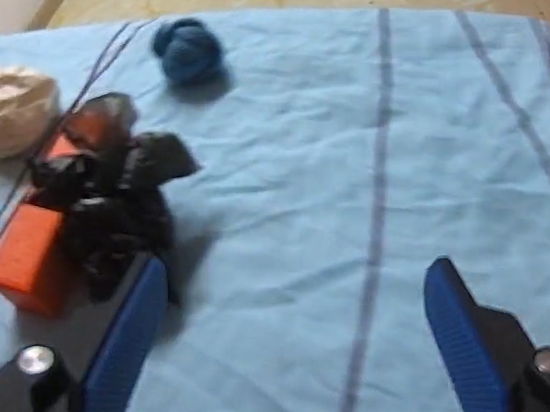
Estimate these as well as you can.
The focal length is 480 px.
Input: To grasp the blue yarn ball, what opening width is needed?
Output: About 3.1 cm.
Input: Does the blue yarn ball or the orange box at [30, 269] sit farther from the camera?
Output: The blue yarn ball.
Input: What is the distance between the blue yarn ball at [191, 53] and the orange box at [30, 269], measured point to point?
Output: About 12.9 cm.
